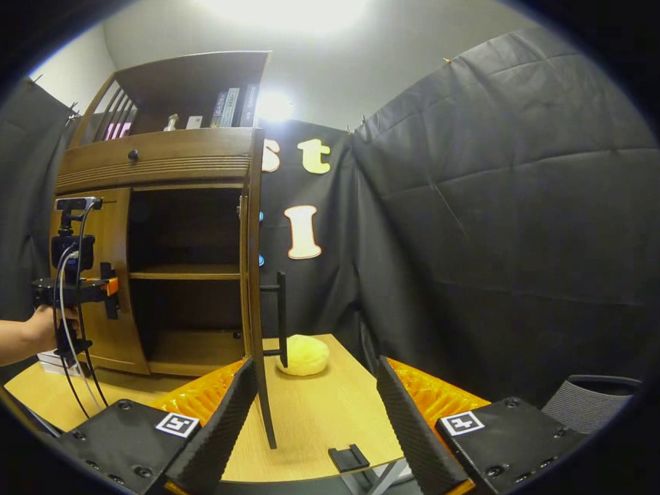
<question>Depth to the spot at pixel (x=321, y=281), please. (Unit: centimeters)</question>
<answer>about 140.8 centimetres</answer>
<question>depth of the spot at pixel (x=254, y=276)
(Unit: centimeters)</question>
<answer>about 23.2 centimetres</answer>
<question>Measure how far the spot at pixel (x=527, y=245) and the spot at pixel (x=254, y=276) are from each other. (Unit: centimeters)</question>
<answer>about 62.7 centimetres</answer>
